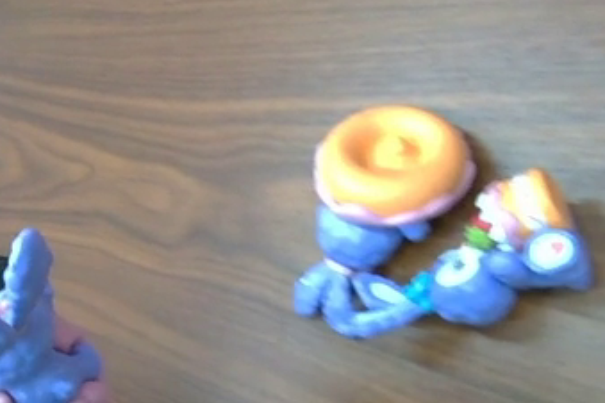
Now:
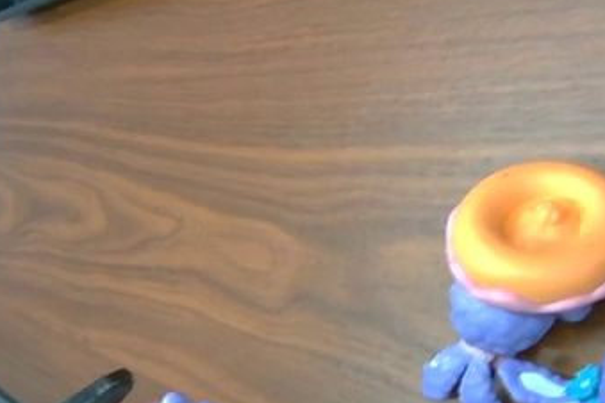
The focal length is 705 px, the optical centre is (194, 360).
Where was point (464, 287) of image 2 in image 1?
[326, 206]
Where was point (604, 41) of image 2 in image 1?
[448, 12]
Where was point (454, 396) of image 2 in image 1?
[319, 311]
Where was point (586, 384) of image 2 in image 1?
[418, 286]
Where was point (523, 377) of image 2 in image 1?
[373, 286]
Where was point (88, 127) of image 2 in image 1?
[8, 80]
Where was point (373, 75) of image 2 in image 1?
[267, 36]
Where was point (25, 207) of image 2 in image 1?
out of view
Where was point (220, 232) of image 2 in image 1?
[127, 177]
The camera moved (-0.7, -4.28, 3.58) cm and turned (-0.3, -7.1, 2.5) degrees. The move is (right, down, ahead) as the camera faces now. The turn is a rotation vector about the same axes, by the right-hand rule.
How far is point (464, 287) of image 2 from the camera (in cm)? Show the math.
Match in image 1: (326, 206)
Lens distortion: small
Corrected for the turn = (326, 206) rotated by (0.3, 7.1, -2.5) degrees = (412, 190)
Disparity in y = 190 - 287 = -97 px
Pixels from centre = 190 - 360 = -170 px
Depth = (focal length · move down - pixels from centre · move ahead) / disparity = (705 · (-4.28) - (-170) · 3.58) / (-97) = (-3017.4 - (-608.6)) / (-97) = -2408.8 / (-97) = 24.8 cm
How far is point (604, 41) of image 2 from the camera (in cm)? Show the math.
Match in image 1: (448, 12)
Lens distortion: too large to triangulate
Depth by eye ≈ 24.2 cm
